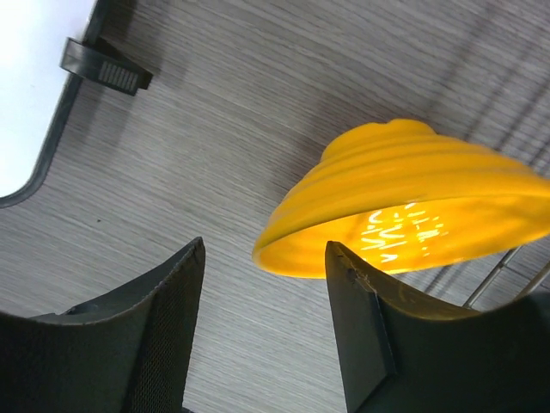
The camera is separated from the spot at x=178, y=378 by 11cm.
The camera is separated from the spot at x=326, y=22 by 17cm.
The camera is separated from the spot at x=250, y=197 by 20cm.
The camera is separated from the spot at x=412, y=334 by 6cm.
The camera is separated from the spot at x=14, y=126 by 15cm.
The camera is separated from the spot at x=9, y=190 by 16cm.
